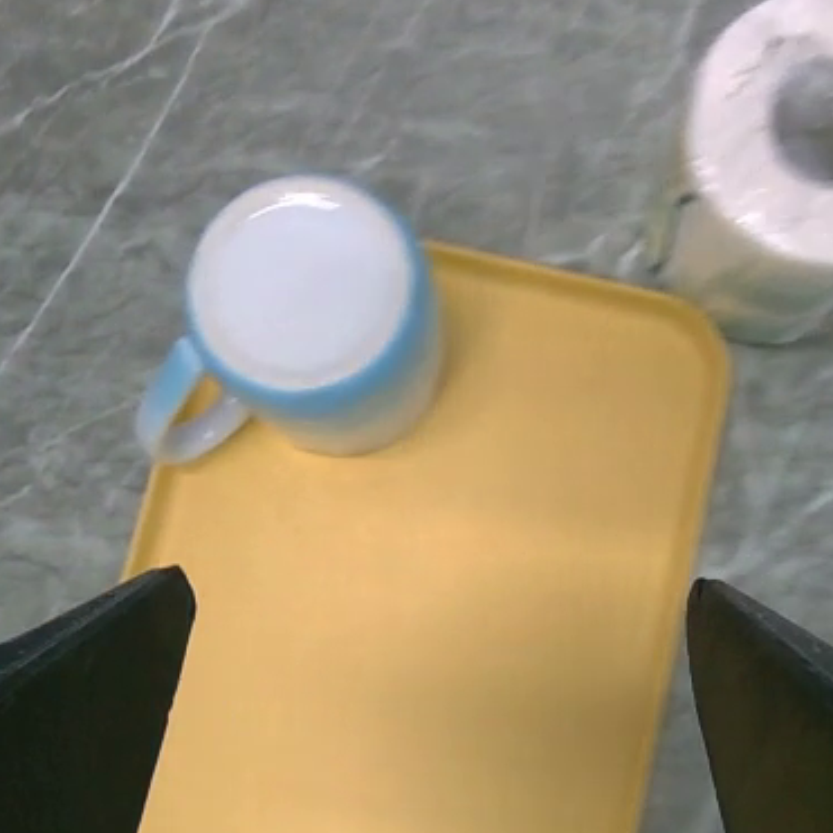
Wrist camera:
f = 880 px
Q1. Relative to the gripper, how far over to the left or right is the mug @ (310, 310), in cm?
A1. Roughly 4.8cm left.

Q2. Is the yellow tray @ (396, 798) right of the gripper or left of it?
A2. That's left.

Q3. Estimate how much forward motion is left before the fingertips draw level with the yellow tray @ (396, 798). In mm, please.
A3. Something like 47mm.

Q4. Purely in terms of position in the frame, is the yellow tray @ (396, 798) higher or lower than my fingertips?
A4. The yellow tray @ (396, 798) is lower in the frame.

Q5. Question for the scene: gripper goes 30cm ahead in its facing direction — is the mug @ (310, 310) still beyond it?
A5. No.

